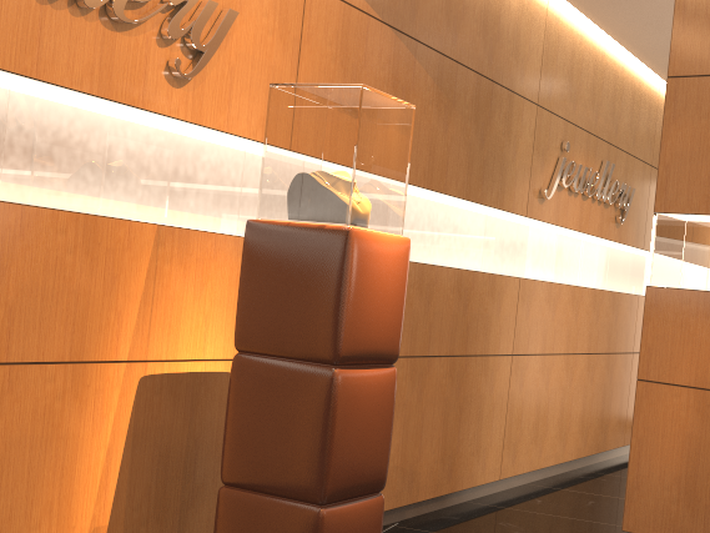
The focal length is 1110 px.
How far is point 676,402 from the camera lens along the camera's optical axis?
19.0 ft

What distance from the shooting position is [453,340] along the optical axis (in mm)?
6468

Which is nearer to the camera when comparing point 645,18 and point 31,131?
point 31,131

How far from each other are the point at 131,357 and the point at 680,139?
3.30 m

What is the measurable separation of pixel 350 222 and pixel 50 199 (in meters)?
1.00

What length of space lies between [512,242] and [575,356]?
1635 mm

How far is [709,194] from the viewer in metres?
5.77

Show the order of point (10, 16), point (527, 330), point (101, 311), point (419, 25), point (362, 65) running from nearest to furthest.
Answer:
point (10, 16) → point (101, 311) → point (362, 65) → point (419, 25) → point (527, 330)

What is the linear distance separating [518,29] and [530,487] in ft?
10.3

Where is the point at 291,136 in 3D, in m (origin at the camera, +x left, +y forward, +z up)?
(0.23, 4.03, 0.47)

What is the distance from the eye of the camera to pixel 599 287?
8.71 metres

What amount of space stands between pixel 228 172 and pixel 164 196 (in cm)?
40

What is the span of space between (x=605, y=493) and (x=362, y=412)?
426 centimetres

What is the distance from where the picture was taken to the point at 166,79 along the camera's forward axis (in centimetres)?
417

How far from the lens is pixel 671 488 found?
228 inches

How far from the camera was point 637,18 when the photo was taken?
7.53 metres

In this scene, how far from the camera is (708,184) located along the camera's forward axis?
5.78 meters

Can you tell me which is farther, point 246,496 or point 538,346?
point 538,346

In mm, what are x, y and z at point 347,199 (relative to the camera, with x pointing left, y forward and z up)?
(25, 3886, 236)

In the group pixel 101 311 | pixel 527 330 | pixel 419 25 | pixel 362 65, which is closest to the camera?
pixel 101 311

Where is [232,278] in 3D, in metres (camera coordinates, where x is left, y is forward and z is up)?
(0.50, 4.61, -0.05)

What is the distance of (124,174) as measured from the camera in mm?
4024

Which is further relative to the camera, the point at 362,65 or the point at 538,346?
the point at 538,346
